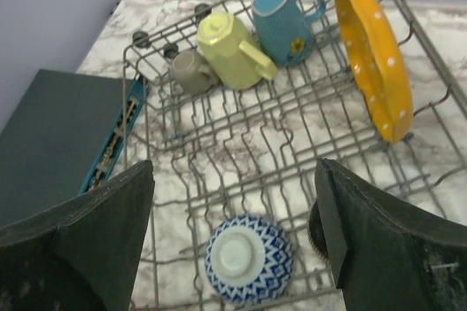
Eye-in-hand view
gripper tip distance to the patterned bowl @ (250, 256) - 28 cm
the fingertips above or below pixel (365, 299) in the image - above
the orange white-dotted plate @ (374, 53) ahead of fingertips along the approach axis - 17 cm
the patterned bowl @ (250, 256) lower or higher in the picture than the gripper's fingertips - lower
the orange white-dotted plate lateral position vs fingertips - right: 12 cm
